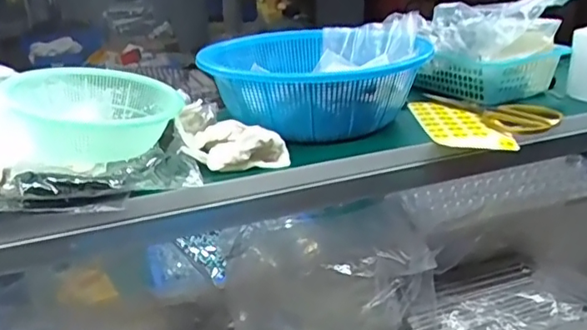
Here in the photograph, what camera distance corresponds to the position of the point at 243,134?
23.07 inches

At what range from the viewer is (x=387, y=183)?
620 millimetres

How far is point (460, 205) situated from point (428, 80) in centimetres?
42.1

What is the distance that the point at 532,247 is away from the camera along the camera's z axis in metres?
0.991

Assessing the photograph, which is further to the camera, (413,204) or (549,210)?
(413,204)

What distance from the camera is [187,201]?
1.723 ft

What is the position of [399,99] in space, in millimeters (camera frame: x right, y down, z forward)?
(127, -78, 659)

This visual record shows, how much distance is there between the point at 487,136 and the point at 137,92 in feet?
1.288

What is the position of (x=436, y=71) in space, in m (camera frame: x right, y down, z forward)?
(0.202, -0.132, 0.782)

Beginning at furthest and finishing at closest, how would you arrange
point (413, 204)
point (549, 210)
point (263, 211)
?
point (413, 204) > point (549, 210) > point (263, 211)

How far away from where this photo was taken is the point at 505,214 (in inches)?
36.37

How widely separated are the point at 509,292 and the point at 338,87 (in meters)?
0.469

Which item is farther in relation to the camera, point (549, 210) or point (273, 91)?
point (549, 210)

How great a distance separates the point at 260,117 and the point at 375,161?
0.137 m

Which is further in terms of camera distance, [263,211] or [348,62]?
[348,62]

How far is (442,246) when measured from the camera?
2.732ft

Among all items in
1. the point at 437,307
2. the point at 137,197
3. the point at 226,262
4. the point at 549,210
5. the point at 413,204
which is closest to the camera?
the point at 137,197

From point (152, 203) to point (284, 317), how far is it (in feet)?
0.881

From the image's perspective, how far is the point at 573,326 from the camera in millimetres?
782

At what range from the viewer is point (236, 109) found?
0.639 meters

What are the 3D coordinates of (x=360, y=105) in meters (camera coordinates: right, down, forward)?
(0.073, -0.065, 0.605)

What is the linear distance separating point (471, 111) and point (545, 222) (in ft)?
1.170

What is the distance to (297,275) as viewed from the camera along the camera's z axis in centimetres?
66.8
